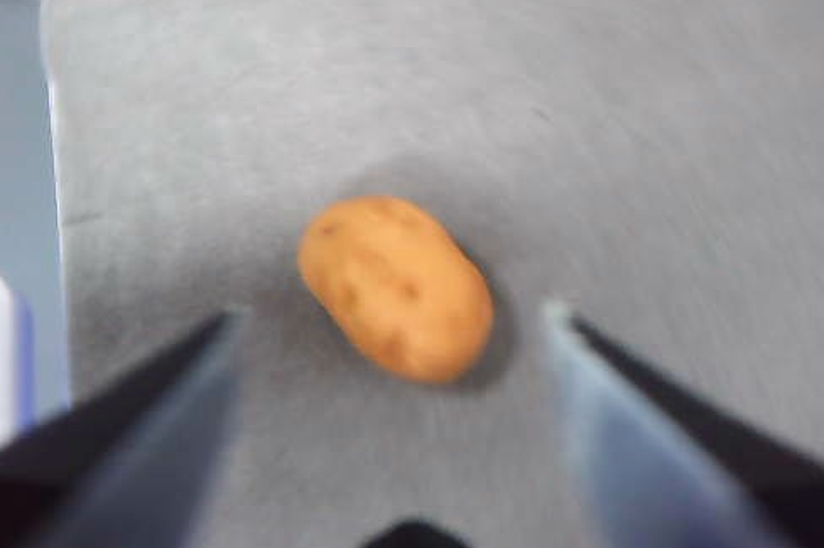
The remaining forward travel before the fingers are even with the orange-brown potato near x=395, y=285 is 5.8 in.
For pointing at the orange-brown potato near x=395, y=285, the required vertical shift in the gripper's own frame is down.
